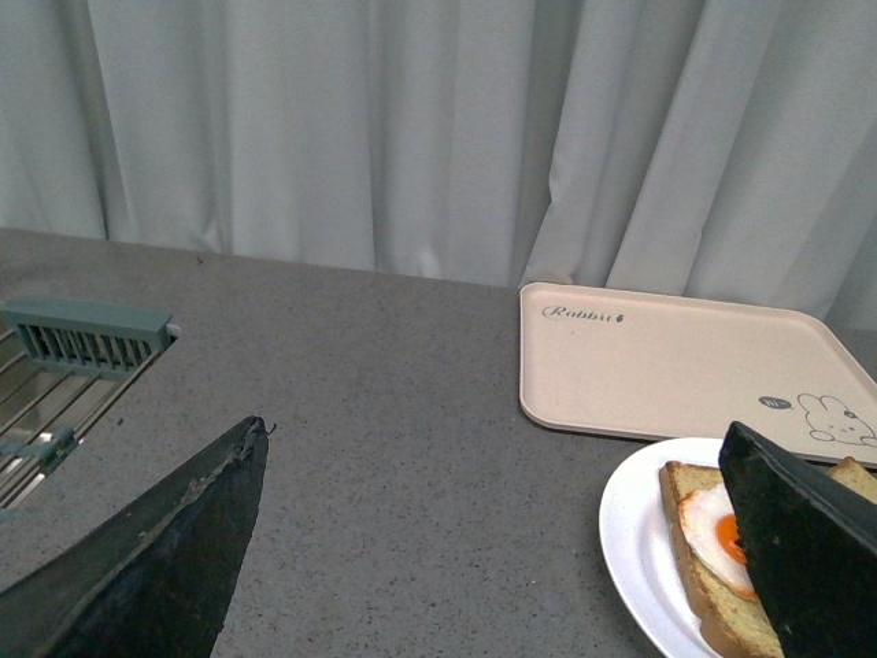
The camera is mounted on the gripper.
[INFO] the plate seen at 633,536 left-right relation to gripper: right
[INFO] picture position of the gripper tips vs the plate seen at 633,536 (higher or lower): higher
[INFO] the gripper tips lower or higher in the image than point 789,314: lower
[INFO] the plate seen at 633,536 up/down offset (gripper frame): down 24.5 centimeters
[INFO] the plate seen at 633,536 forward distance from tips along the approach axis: 18.1 centimeters
